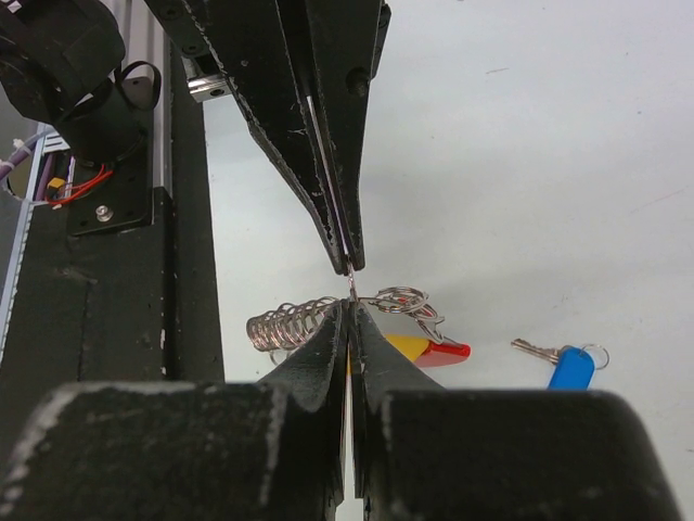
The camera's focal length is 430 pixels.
est. distance the spot at pixel x=476, y=315 to the spot at pixel x=65, y=80 (cm)	34.5
est. distance the spot at pixel x=220, y=357 to the spot at pixel x=267, y=214 (cm)	12.8
est. distance the spot at pixel x=573, y=143 to the spot at pixel x=286, y=302 (cm)	30.1
